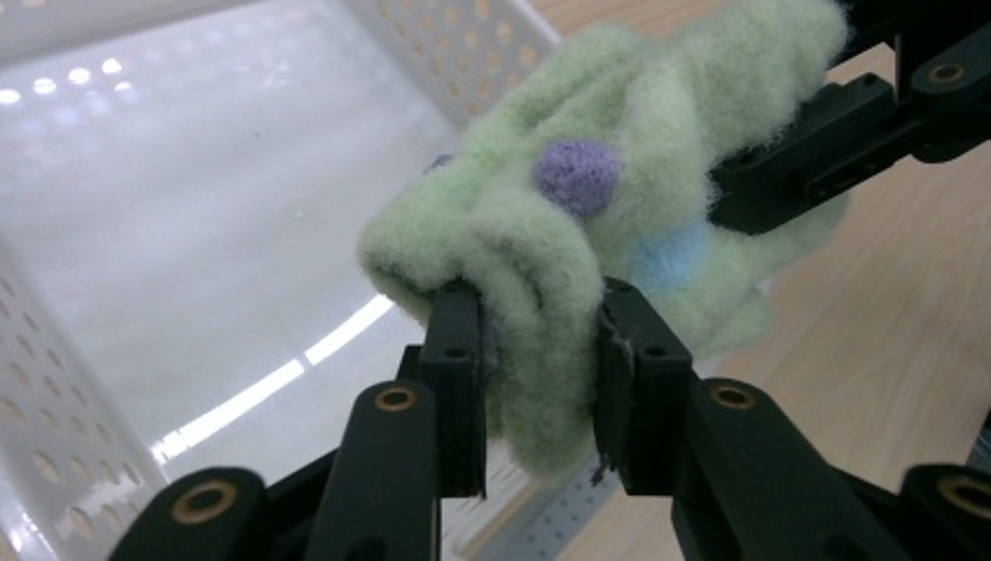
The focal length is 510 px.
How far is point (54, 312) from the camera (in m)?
0.18
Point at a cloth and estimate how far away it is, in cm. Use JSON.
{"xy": [550, 234], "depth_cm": 8.4}
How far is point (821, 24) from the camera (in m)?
0.10
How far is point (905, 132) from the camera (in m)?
0.10
